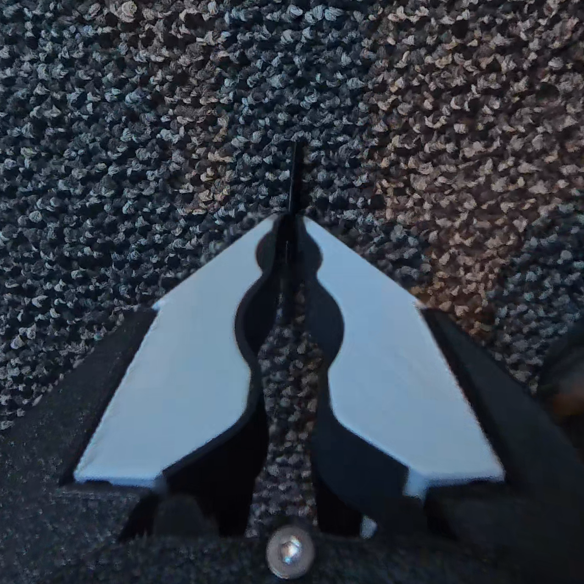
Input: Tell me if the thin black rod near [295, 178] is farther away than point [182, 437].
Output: yes
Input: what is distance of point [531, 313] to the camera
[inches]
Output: approximately 6.1 in
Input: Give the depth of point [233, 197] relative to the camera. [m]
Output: approximately 0.152 m
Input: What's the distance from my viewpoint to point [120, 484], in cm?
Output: approximately 6.5 cm
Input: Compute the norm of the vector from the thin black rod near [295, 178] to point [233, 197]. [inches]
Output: approximately 0.9 in
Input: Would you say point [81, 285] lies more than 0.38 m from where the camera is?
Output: no
